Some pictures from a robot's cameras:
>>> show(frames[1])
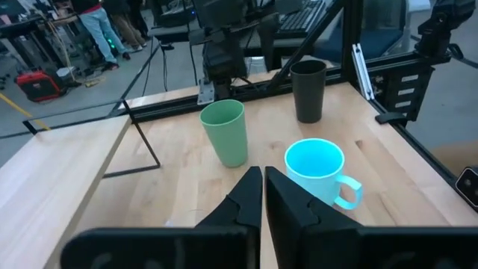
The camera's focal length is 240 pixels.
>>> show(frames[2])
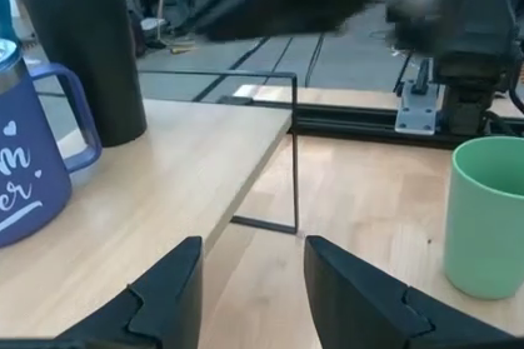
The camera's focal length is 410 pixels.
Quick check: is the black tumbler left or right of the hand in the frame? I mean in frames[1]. right
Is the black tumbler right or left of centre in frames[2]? left
